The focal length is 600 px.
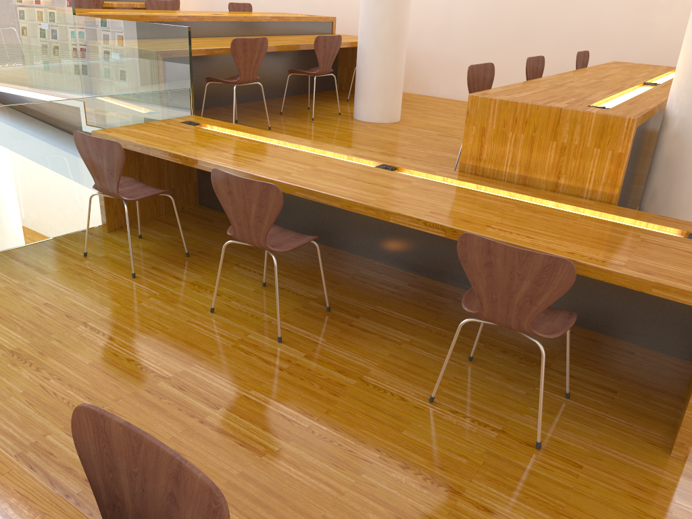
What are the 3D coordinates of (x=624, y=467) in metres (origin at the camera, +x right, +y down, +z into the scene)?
(0.92, 0.69, 1.99)

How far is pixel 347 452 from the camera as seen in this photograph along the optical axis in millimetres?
1982

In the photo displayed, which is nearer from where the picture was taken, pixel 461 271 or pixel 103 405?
pixel 103 405

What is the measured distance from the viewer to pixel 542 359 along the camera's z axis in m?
1.97

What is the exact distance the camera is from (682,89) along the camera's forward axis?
2.78m

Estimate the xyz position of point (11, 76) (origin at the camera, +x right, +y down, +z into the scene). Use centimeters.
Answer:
(-268, -147, 480)

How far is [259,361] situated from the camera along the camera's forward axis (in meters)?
2.44

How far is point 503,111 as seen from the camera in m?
2.81

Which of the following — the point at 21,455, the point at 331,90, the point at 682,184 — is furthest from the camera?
the point at 331,90

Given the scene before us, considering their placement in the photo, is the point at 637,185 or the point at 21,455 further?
the point at 637,185

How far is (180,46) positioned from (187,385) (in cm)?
246

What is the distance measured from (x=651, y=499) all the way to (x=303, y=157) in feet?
6.98

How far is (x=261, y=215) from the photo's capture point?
243 cm

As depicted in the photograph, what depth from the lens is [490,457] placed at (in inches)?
78.6

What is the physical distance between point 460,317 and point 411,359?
0.47 meters

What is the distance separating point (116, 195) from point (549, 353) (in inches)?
86.5

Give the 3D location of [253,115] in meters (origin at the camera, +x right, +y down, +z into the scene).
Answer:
(-0.82, -1.27, 5.27)

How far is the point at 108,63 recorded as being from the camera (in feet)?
13.8

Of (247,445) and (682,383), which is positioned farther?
(682,383)

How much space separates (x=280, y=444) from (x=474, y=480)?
64 cm

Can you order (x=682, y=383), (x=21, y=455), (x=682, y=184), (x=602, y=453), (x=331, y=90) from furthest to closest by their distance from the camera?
(x=331, y=90)
(x=682, y=184)
(x=682, y=383)
(x=602, y=453)
(x=21, y=455)

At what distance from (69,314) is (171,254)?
0.77 meters

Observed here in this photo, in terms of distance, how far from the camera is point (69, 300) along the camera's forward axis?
2.81 m
